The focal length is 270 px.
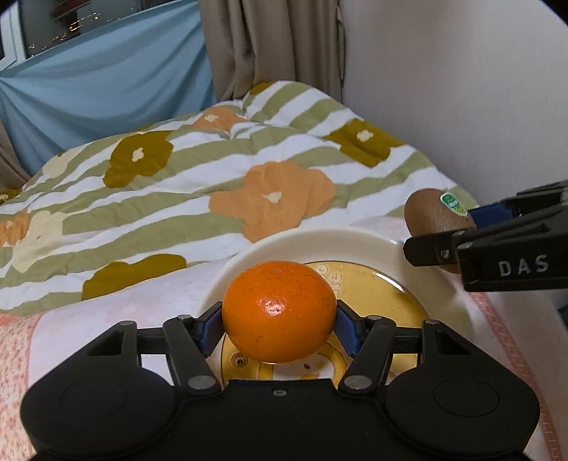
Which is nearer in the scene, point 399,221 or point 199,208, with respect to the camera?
point 399,221

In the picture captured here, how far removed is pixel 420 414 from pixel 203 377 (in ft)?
0.183

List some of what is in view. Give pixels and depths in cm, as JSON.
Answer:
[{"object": "wall", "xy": [462, 89], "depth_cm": 57.0}, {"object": "orange mandarin", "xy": [279, 310], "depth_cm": 11.7}, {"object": "kiwi", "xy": [431, 215], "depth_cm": 14.3}, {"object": "cream plate", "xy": [284, 245], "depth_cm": 21.6}]

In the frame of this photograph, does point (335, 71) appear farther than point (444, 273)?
Yes

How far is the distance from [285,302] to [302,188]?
19.48 inches

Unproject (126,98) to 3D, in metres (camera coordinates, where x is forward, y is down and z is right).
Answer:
(0.980, -0.728, -0.746)

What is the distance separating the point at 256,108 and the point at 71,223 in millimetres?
769

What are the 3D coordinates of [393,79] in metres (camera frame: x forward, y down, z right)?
(0.823, -0.667, 0.454)

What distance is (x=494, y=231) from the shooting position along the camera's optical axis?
8.4 centimetres

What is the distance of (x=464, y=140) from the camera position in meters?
0.659

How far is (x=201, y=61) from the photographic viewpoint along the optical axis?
3.326 ft

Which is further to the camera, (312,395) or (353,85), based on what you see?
(353,85)

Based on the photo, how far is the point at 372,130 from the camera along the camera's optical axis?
72.5 centimetres

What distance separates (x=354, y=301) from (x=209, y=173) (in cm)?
54.2

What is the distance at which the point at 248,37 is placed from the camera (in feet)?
2.583

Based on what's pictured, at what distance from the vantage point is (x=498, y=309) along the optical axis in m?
0.186

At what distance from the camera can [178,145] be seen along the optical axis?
671 mm

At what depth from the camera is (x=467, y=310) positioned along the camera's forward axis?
154mm
